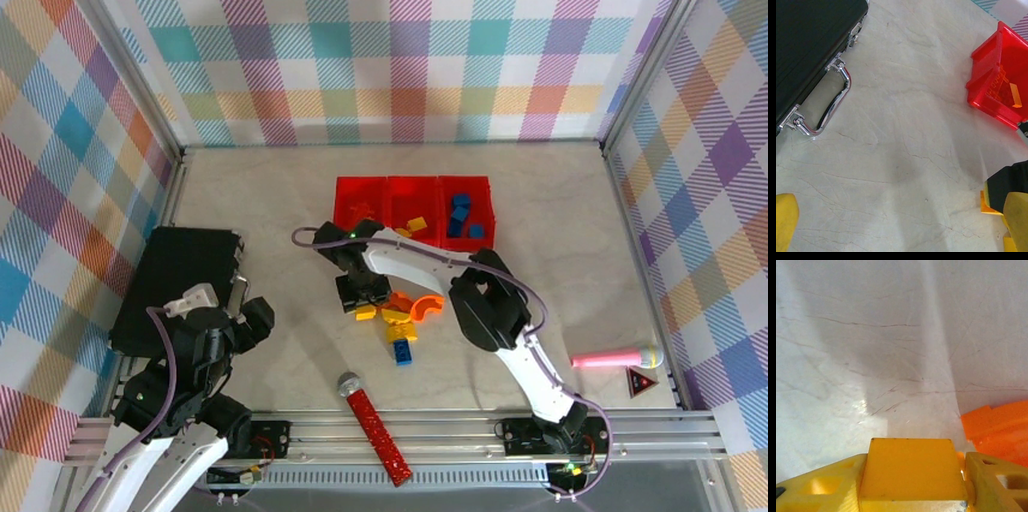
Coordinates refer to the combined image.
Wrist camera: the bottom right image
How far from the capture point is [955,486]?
0.078 m

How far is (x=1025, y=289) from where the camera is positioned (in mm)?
79

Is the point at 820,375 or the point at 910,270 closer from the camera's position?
the point at 910,270

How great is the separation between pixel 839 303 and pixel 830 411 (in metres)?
0.056

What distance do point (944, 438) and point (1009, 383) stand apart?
0.045m

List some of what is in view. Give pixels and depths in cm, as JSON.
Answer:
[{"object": "yellow lego", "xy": [909, 467], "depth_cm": 8.5}, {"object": "orange arch", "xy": [1027, 422], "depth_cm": 9.0}]

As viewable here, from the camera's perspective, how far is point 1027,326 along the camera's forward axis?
0.278ft

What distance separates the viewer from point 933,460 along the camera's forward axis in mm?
89

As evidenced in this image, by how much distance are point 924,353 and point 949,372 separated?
0.050 ft

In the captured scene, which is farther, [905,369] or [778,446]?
[778,446]

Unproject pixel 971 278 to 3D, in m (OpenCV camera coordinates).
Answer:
(0.027, -0.043, 0.080)

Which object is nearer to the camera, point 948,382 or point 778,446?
point 948,382

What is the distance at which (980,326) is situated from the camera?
87 millimetres

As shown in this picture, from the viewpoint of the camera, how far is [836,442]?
0.123 m

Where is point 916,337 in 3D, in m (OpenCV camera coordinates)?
(0.006, -0.022, 0.092)

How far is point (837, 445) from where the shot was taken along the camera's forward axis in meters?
0.123

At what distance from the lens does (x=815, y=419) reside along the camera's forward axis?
0.383ft

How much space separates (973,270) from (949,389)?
0.052m
